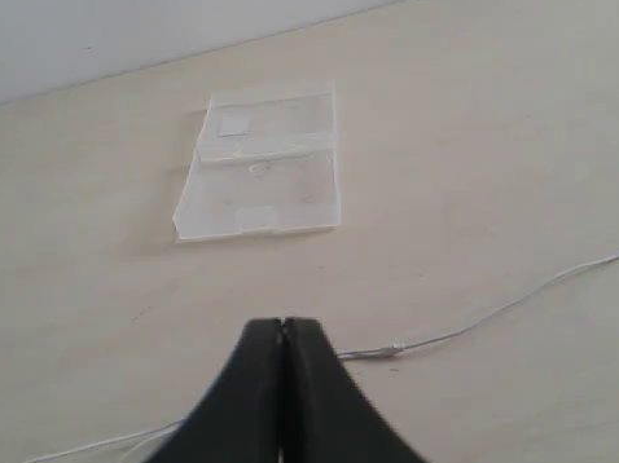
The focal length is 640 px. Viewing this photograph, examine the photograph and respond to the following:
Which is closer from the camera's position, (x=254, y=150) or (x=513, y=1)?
(x=254, y=150)

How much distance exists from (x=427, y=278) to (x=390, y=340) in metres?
0.049

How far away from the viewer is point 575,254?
1.192 feet

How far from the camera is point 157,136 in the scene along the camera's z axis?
0.537 m

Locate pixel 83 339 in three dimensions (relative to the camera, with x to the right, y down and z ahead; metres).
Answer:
(-0.130, 0.062, 0.366)

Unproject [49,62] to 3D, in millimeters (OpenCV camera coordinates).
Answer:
(-257, -167, 615)

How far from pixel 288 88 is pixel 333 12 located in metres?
0.156

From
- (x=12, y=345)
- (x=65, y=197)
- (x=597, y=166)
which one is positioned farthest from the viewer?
(x=65, y=197)

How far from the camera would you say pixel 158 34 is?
0.631 meters

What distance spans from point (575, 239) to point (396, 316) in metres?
0.115

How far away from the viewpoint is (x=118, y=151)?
0.527m

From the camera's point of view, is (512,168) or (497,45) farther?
(497,45)

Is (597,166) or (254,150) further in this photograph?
(254,150)

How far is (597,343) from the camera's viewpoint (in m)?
0.317

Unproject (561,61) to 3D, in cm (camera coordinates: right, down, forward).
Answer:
(20.9, -14.2, 53.5)

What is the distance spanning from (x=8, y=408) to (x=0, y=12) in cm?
39.8

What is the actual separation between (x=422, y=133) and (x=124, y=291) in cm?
24.4

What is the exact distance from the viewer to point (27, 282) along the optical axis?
0.412m

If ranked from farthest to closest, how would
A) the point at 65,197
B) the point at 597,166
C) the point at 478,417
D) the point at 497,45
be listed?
the point at 497,45 > the point at 65,197 > the point at 597,166 > the point at 478,417

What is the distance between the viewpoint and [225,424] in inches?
3.18

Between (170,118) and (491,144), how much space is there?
27.6 centimetres

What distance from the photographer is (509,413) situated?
0.295m

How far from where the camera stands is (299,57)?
618mm
